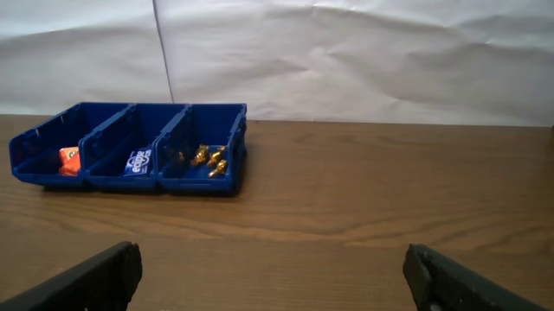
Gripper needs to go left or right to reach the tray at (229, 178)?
Hmm, left.
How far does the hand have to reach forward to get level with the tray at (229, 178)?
About 24.1 centimeters along the axis.
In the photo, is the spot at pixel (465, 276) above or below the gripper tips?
In the photo, the spot at pixel (465, 276) is below the gripper tips.
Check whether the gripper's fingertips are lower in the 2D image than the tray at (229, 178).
Yes.
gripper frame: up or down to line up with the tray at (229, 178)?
It's down.
